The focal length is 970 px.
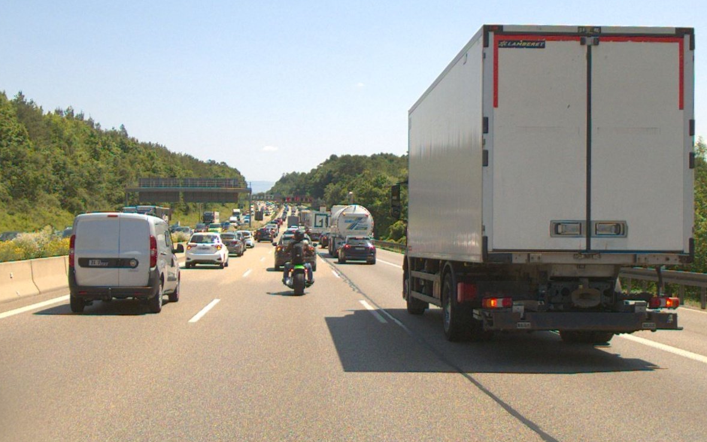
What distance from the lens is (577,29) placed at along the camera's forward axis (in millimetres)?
11485

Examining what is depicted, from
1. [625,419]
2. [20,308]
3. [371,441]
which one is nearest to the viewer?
[371,441]

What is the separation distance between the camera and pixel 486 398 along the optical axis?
922 centimetres

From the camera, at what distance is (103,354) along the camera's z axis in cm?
1223

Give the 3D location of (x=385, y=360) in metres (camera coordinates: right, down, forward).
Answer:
(0.39, 1.65, 11.96)

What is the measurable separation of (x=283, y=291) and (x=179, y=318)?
8933mm

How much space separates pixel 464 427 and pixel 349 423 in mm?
936

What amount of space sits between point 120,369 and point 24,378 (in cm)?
111

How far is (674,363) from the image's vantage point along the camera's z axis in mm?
12114

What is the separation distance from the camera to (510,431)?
767cm

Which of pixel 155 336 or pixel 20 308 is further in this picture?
pixel 20 308

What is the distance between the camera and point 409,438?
7342 mm

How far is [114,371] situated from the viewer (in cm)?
1062

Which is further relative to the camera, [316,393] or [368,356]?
[368,356]

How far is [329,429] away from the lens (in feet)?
25.1

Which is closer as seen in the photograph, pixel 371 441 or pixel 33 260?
pixel 371 441

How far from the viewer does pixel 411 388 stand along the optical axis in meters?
9.78

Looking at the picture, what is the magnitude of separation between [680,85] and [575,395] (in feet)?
13.6

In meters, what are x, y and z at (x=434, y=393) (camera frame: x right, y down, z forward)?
(0.79, 1.62, 9.57)

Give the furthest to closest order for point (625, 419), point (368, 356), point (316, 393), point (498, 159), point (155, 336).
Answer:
point (155, 336), point (368, 356), point (498, 159), point (316, 393), point (625, 419)

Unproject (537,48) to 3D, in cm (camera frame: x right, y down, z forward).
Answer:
(216, -192, 1147)

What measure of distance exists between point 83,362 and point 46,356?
819mm

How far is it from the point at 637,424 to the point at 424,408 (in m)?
1.80
